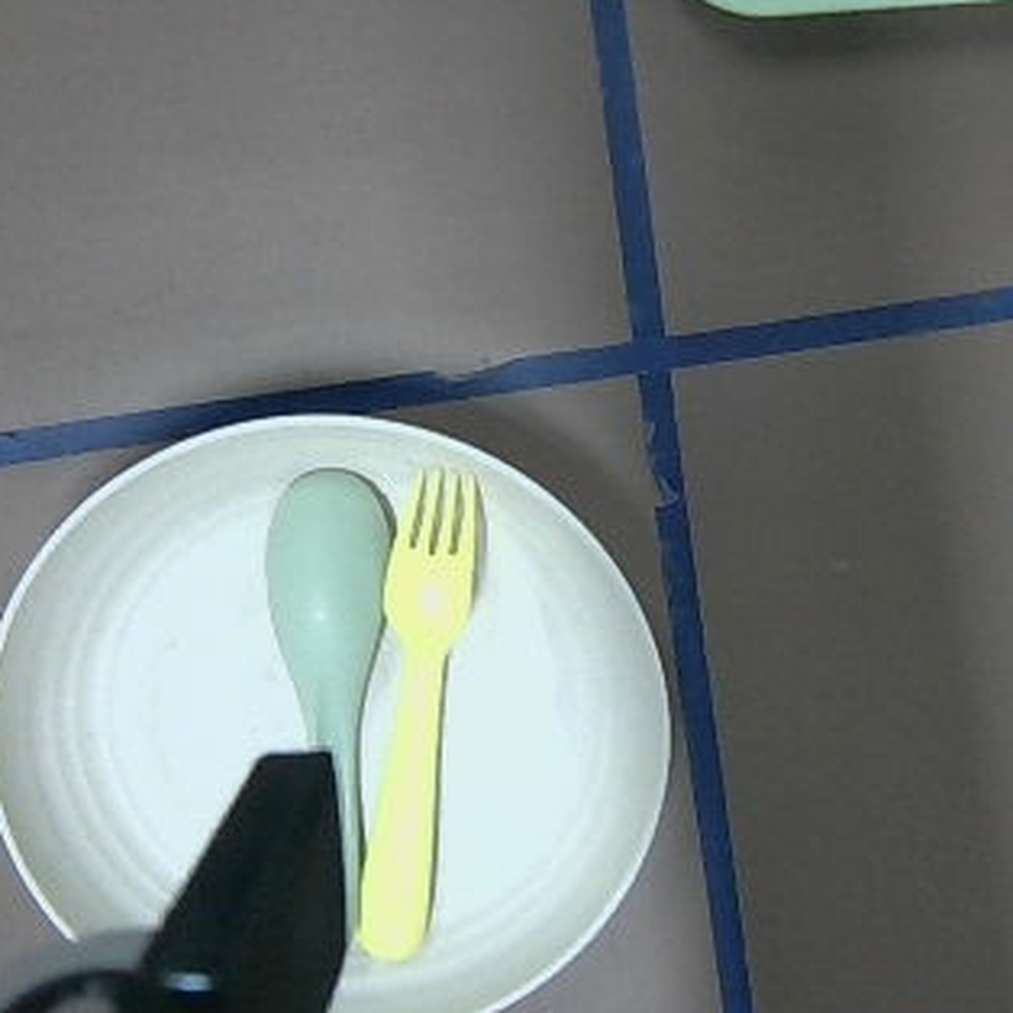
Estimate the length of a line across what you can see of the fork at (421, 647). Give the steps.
Physical span ≈ 16.3 cm
Endpoints: (387, 960), (441, 473)
Span in the image = √((441 − 387)² + (960 − 473)²) = 490 px
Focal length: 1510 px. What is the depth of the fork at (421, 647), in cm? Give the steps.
Distance from the camera = focal length × physical span / span in the image = 1510 × 16.3 / 490 = 50.2 cm
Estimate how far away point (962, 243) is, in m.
0.47
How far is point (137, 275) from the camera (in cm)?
47.6
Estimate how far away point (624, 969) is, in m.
0.52
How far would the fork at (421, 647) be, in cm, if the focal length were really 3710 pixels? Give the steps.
Distance from the camera = focal length × physical span / span in the image = 3710 × 16.3 / 490 = 123.4 cm
